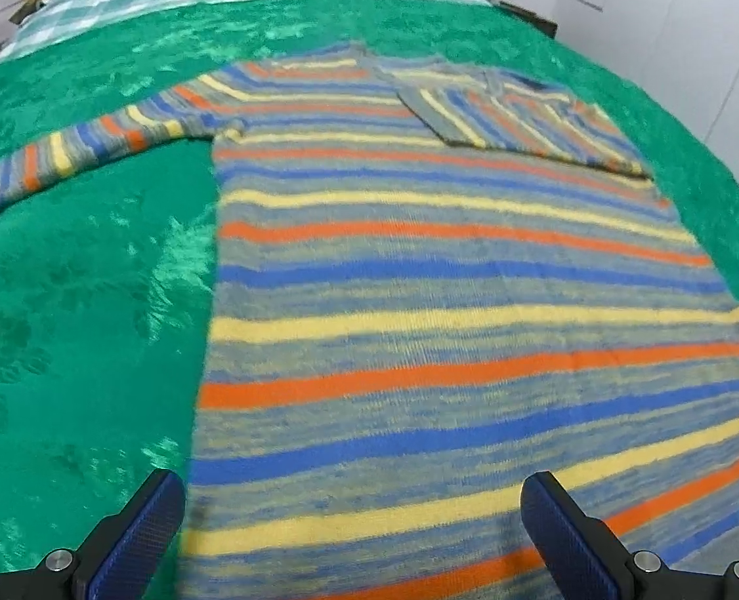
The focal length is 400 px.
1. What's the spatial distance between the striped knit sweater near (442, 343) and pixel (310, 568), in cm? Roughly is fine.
10 cm
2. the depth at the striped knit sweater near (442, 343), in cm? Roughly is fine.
16 cm
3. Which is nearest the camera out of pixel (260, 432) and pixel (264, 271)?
pixel (260, 432)
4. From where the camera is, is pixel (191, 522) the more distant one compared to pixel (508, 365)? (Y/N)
N
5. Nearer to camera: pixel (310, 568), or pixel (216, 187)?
pixel (310, 568)
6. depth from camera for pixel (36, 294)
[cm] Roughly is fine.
16 cm
